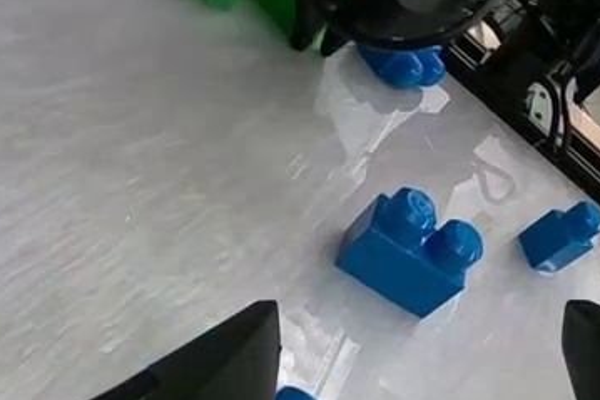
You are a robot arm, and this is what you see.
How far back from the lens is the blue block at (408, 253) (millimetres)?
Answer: 286 mm
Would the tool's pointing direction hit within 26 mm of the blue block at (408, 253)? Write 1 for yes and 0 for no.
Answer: 0
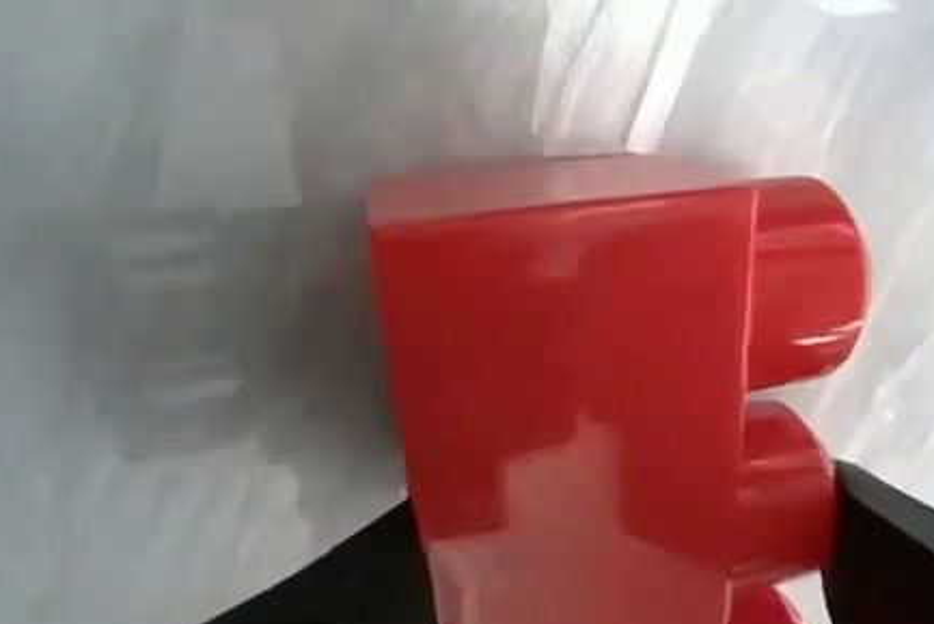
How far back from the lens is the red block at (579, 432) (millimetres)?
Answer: 84 mm
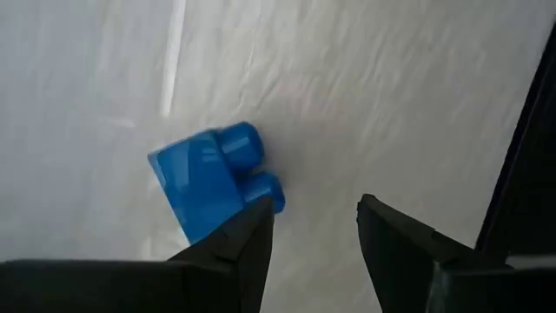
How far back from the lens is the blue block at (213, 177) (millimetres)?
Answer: 151 mm
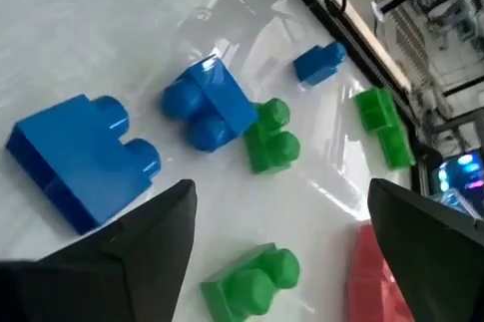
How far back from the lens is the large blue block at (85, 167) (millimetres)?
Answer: 166 mm
